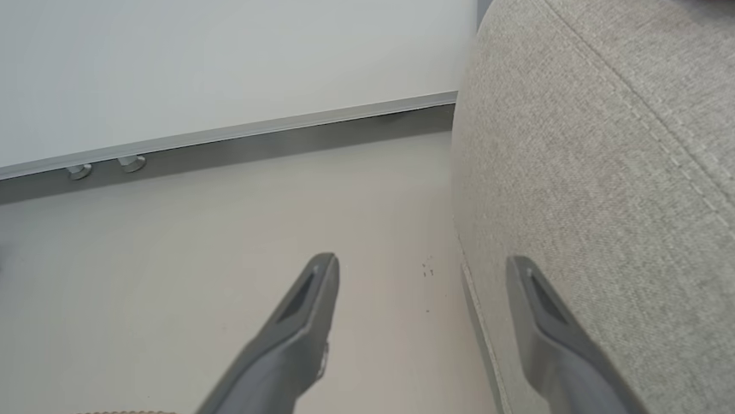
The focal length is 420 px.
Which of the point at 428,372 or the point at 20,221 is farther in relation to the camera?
the point at 20,221

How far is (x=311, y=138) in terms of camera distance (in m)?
0.77

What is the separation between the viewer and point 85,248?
65.7 cm

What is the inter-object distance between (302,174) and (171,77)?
0.724 ft

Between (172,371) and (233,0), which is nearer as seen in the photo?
(172,371)

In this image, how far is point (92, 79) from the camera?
23.73 inches

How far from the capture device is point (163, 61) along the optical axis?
0.59m

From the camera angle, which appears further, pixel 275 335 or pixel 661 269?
pixel 661 269

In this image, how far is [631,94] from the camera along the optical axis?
158 millimetres

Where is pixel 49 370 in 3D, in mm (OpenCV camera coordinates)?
(-394, 201, 514)

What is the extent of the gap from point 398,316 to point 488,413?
5.99 inches

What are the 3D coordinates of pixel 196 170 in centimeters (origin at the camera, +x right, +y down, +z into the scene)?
(-28.9, -6.0, 75.0)

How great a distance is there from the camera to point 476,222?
0.904ft

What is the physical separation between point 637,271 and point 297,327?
0.377ft

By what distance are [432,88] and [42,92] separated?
21.15 inches

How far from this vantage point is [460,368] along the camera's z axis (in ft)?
1.42

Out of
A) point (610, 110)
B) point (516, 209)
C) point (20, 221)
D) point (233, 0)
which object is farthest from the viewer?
point (20, 221)

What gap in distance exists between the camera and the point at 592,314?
144 millimetres

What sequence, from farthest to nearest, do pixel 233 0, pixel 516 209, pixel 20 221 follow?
pixel 20 221 → pixel 233 0 → pixel 516 209

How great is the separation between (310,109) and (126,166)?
0.36 metres

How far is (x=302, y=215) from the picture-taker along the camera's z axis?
636mm

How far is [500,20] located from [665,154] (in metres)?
0.17

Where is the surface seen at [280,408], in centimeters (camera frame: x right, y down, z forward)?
(-1.6, 3.7, 7.4)
